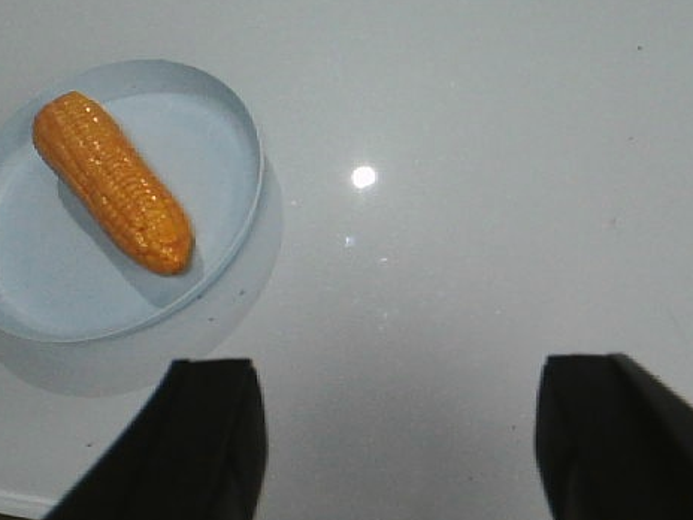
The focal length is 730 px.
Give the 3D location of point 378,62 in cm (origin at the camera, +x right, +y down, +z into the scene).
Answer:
(2.0, -12.3, 45.1)

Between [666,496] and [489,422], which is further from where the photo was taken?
[489,422]

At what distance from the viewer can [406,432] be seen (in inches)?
13.86

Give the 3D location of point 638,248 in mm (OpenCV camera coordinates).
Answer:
(148, -6, 367)

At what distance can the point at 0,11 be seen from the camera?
534mm

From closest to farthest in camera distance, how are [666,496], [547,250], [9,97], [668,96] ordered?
1. [666,496]
2. [547,250]
3. [668,96]
4. [9,97]

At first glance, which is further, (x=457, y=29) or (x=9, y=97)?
(x=9, y=97)

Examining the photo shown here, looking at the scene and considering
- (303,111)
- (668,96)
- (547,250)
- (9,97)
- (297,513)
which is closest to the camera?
(297,513)

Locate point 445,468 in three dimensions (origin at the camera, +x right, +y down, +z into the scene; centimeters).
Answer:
(4.6, 9.5, 34.2)

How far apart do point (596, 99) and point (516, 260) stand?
0.367 feet

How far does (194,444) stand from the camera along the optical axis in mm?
94

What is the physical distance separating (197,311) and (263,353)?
0.150ft

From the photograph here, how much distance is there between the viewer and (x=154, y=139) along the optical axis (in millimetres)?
455

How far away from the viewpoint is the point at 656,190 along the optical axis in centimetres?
37.9

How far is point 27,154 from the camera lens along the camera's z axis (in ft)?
1.521

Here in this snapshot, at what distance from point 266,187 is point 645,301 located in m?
0.214

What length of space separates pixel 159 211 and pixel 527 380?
206 millimetres

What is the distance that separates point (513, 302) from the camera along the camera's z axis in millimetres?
368

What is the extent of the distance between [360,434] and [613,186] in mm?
184

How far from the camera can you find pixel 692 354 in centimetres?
34.2

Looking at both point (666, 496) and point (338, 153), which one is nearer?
point (666, 496)

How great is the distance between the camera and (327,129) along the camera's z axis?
1.429 ft

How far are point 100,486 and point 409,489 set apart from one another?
10.71 inches
